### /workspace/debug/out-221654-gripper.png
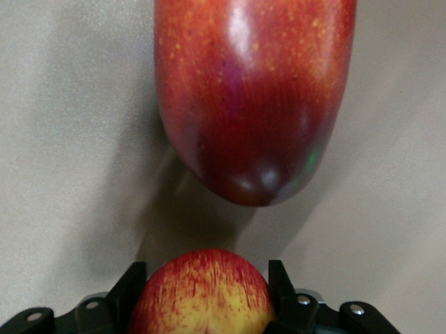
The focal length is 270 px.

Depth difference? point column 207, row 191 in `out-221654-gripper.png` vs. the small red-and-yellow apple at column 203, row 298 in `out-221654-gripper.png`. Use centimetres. ~4.1 centimeters
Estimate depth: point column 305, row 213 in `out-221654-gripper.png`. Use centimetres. ~16.0 centimeters
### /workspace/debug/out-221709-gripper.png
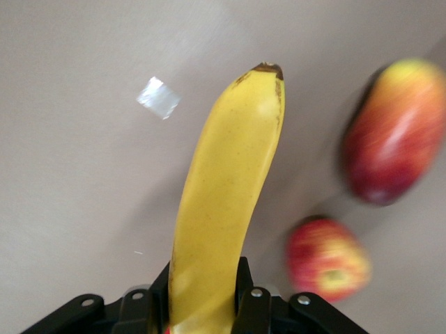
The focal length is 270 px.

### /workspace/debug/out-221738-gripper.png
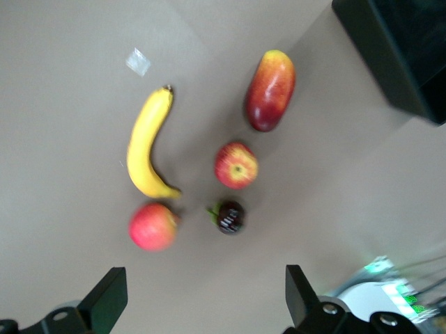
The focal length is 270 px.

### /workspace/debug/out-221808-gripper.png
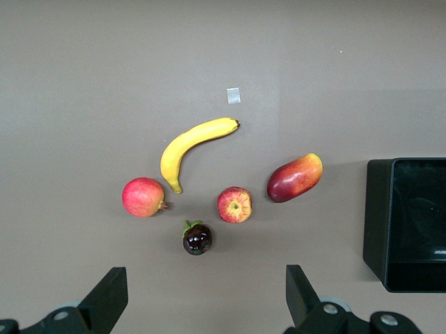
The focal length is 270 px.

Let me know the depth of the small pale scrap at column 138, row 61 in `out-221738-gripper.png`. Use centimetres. ~40.2 centimeters
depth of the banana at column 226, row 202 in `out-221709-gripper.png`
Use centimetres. ~10.7 centimeters
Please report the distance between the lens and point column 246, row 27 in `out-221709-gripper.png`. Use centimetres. ~21.9 centimeters
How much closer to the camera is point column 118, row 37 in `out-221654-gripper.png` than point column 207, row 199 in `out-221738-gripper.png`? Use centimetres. 39.3 centimeters
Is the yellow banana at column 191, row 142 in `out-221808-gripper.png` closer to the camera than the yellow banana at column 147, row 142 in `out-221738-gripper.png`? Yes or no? no
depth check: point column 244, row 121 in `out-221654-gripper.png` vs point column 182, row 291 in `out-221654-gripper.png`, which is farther point column 182, row 291 in `out-221654-gripper.png`
